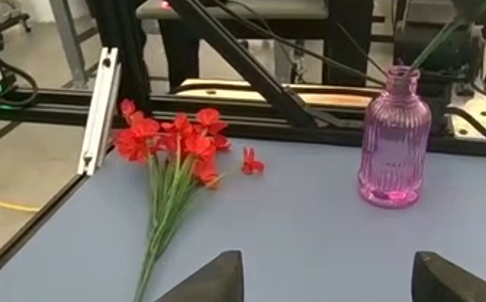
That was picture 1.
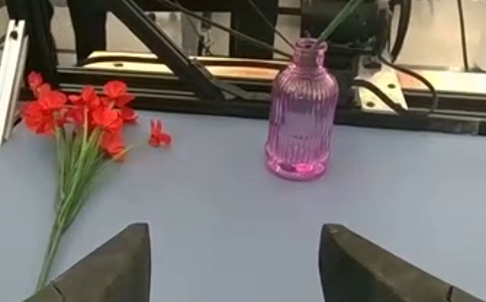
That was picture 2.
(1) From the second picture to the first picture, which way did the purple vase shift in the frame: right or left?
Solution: right
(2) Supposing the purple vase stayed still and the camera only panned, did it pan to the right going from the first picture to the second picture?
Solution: yes
